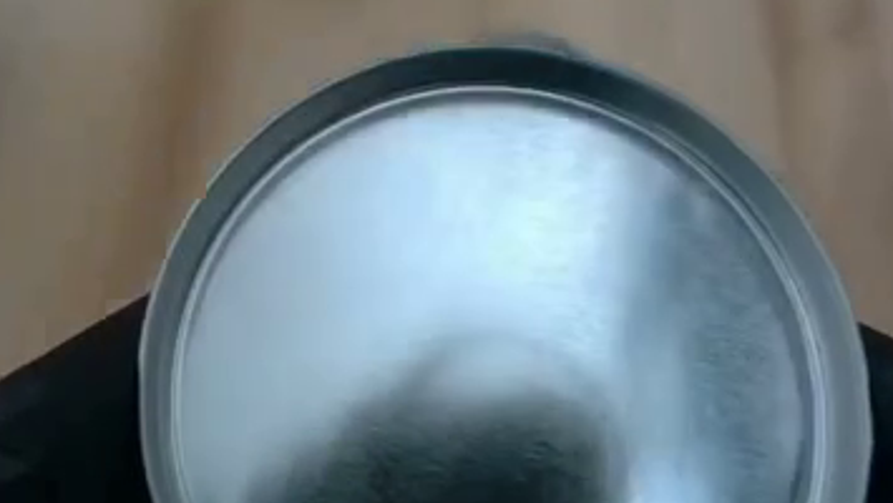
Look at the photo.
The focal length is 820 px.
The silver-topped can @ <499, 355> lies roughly 1.0 in from the fingertips.
